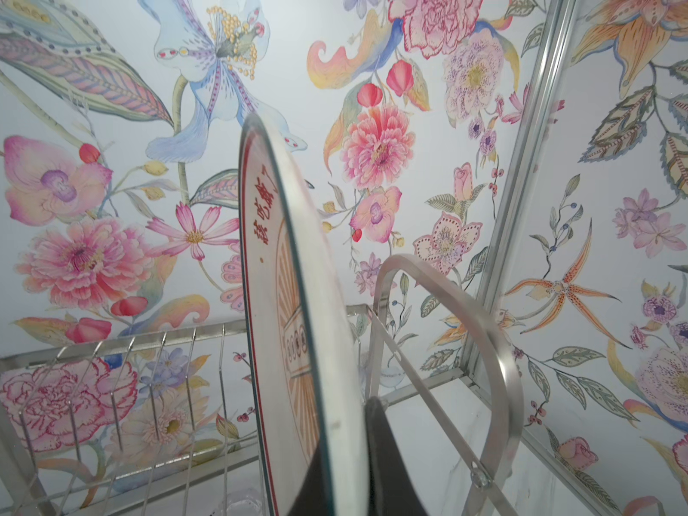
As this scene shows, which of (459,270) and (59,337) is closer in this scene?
(59,337)

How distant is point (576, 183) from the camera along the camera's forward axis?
1.616 ft

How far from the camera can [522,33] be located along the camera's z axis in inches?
18.75

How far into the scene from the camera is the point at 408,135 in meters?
0.468

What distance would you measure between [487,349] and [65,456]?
22.72 inches

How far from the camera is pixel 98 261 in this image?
365 millimetres

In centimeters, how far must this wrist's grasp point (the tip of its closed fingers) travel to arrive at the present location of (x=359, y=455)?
3.1

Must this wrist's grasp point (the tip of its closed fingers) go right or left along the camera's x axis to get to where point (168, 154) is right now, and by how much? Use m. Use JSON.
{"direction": "left", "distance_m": 0.212}

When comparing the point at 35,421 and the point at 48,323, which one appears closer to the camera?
the point at 48,323

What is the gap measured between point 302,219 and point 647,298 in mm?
590

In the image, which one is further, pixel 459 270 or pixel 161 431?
pixel 459 270

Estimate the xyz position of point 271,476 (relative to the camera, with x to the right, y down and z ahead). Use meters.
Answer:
(-0.043, 0.123, 0.181)

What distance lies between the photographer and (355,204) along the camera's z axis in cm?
47.9

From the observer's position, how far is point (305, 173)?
16.87 inches

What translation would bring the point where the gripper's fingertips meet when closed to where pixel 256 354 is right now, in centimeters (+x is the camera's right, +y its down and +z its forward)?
(-6.6, 1.7, 12.0)

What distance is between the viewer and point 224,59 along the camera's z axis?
1.115ft

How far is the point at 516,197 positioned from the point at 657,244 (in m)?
0.218

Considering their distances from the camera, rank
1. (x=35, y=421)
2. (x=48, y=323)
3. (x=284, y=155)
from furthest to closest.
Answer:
(x=35, y=421), (x=48, y=323), (x=284, y=155)

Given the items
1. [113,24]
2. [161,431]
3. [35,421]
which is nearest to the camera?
[113,24]

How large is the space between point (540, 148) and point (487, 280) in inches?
10.80

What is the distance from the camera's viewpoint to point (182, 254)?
40.2 centimetres

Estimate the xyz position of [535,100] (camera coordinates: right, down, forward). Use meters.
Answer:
(0.357, -0.274, 0.517)

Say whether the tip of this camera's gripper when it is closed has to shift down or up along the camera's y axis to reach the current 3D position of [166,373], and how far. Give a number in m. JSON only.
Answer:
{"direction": "down", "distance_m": 0.114}

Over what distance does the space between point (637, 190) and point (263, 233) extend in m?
0.559

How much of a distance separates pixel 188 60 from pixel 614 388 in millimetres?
769

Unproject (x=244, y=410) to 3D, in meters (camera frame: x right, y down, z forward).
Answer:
(-0.175, 0.254, 0.533)

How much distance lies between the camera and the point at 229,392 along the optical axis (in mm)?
511
